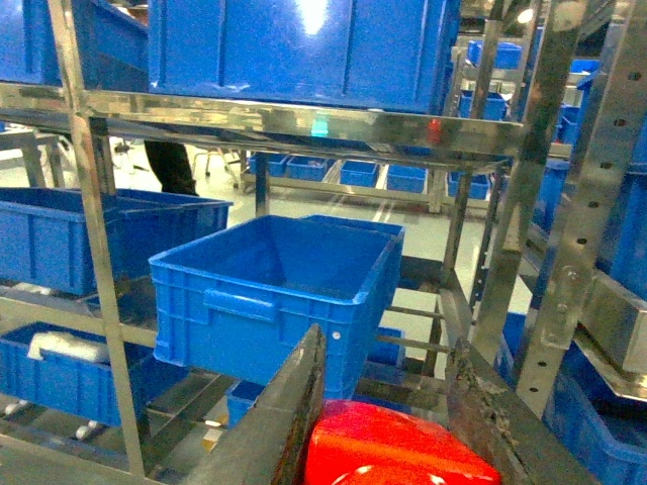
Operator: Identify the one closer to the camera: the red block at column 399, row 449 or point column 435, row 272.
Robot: The red block at column 399, row 449.
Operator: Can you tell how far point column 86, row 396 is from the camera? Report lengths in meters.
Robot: 1.026 m.
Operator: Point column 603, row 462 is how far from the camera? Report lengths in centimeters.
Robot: 60.2 cm.
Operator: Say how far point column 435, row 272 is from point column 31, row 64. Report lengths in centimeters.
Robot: 110.3 cm.
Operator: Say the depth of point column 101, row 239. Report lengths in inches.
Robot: 27.2 in.
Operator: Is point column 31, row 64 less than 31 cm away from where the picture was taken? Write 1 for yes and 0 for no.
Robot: 0
